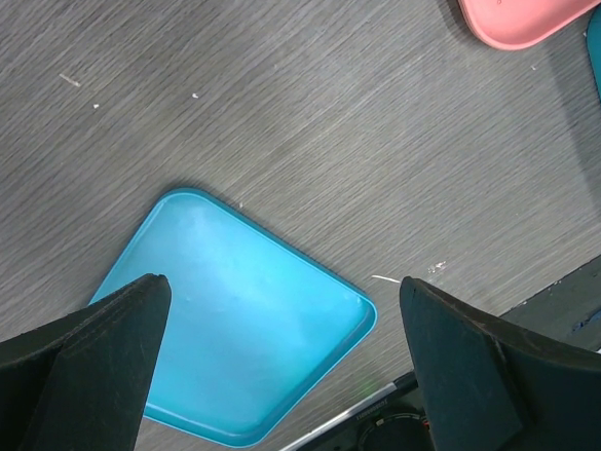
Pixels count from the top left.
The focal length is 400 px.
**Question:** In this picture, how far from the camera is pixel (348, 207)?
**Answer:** 277 millimeters

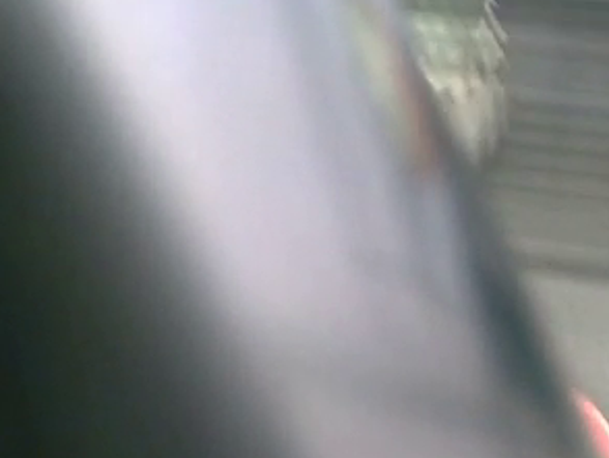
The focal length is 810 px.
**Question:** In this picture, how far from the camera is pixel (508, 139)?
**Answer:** 443 millimeters

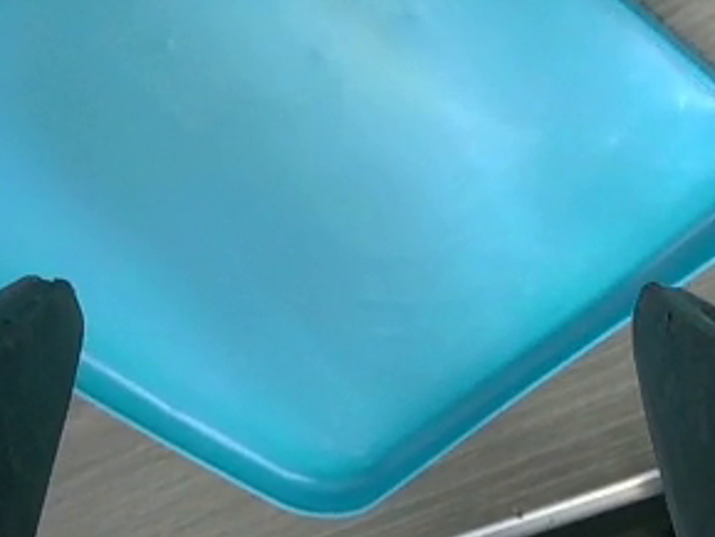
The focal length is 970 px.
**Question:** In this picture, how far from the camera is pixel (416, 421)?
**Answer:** 292 millimeters

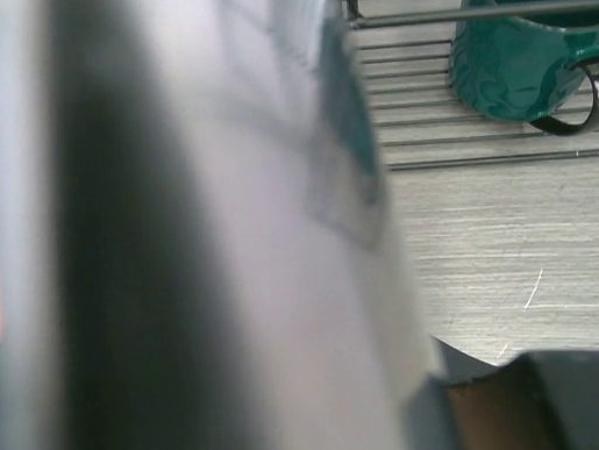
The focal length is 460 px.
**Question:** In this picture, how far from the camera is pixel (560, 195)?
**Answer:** 298 millimeters

